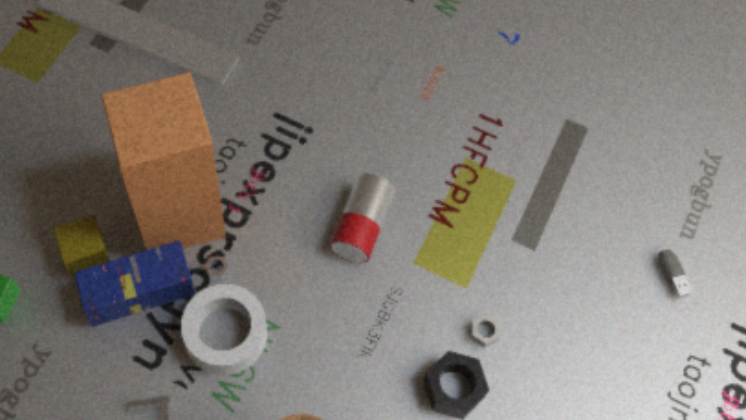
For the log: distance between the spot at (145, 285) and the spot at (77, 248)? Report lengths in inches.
1.9
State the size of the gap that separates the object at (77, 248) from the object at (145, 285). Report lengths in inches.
0.3
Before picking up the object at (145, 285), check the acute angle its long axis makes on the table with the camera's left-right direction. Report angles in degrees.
21
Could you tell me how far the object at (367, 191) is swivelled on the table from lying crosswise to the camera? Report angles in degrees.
70
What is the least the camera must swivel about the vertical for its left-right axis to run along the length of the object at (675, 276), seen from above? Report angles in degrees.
74
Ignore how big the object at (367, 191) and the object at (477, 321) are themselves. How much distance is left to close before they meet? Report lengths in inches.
2.8
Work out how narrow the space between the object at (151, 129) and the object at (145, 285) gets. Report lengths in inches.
0.2
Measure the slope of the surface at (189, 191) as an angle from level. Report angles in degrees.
90
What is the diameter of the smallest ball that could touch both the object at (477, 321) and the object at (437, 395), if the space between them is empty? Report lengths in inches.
0.5
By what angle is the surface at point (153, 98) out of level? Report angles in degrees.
0
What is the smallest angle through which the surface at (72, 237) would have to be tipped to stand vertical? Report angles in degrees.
90
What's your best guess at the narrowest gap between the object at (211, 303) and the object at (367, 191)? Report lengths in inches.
2.2
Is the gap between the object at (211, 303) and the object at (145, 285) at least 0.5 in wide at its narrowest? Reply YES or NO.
NO
